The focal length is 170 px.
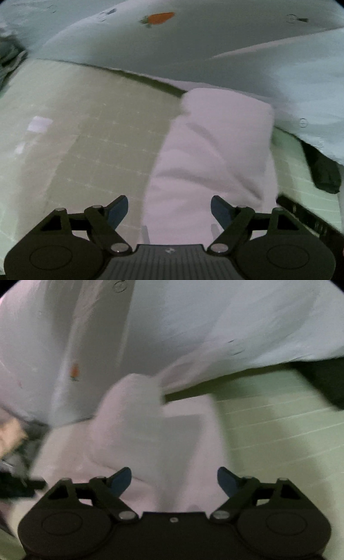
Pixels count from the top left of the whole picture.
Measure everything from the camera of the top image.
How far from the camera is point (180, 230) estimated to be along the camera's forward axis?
0.206 meters

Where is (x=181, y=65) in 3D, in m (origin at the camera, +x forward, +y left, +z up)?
(0.376, -0.023, 0.180)

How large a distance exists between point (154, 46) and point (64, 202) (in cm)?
36.0

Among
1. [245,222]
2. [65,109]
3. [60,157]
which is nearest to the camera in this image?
[245,222]

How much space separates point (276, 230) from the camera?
6.3cm

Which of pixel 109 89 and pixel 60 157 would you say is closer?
pixel 60 157

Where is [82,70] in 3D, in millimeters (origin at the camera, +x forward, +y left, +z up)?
(360, 222, 184)

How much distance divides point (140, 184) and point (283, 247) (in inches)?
8.30

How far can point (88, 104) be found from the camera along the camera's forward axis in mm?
295

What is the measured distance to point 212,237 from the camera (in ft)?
0.677

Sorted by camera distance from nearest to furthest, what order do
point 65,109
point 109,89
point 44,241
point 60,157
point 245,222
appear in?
point 44,241
point 245,222
point 60,157
point 65,109
point 109,89

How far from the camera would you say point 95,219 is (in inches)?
3.10

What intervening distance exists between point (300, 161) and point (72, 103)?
57.4cm

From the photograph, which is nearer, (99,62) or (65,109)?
(65,109)

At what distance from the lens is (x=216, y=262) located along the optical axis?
0.047 m

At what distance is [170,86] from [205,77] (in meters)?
0.088

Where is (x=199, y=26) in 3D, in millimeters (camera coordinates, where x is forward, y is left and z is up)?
(284, -56, 233)

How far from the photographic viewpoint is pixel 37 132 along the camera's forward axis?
232 mm

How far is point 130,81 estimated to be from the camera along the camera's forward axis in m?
0.368

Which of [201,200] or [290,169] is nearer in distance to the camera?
[201,200]

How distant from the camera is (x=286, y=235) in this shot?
5.7cm

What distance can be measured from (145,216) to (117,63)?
1.238ft

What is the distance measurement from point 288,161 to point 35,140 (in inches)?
21.65
